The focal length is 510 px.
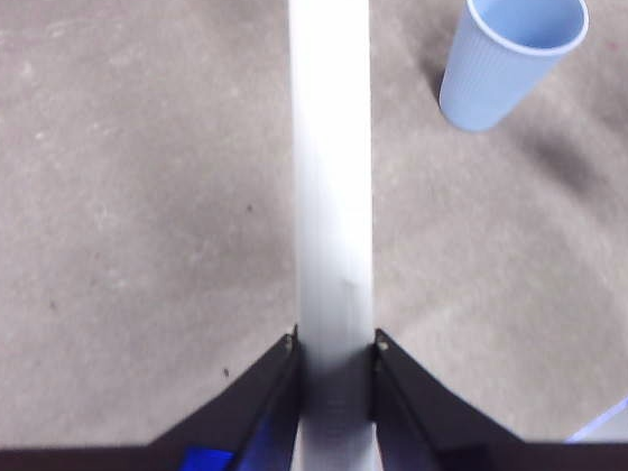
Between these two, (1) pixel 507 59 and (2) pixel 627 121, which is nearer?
(1) pixel 507 59

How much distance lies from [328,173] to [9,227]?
33.6cm

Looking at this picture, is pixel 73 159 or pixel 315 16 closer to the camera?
pixel 315 16

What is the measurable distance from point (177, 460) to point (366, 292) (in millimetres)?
66

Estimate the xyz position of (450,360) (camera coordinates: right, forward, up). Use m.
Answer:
(0.095, 0.349, -0.087)

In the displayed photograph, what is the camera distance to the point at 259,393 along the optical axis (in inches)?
3.77

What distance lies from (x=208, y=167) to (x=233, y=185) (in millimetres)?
25

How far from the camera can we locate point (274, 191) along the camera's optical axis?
0.392 m

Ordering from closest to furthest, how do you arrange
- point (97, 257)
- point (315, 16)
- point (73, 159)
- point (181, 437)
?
point (181, 437) → point (315, 16) → point (97, 257) → point (73, 159)

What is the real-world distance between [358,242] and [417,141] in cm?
32.3

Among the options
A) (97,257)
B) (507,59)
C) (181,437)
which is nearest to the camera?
(181,437)

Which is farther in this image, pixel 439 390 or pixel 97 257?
pixel 97 257

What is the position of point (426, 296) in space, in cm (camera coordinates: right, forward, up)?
(8.2, 36.6, -4.5)

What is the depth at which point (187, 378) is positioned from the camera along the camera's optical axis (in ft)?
1.100

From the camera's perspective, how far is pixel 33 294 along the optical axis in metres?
0.351

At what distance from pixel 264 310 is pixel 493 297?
16.8 centimetres

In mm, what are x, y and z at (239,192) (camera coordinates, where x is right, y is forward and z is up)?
(-56, 390, 33)

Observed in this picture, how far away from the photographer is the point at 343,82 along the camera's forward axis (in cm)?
11.2

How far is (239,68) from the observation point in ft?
1.428

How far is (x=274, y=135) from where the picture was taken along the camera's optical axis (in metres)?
0.411

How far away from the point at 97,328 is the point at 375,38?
1.084 feet

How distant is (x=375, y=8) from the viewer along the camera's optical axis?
47.3cm

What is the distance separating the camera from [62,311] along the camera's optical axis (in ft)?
1.140
